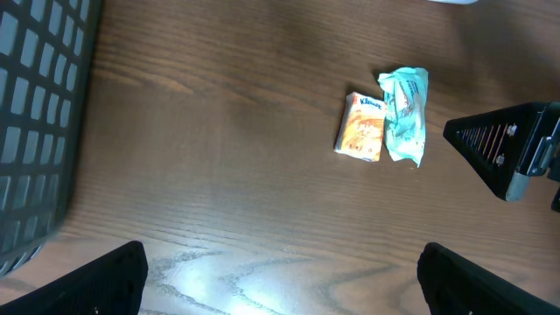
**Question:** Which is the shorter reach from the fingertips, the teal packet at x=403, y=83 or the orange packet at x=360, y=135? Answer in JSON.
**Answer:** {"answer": "orange packet"}

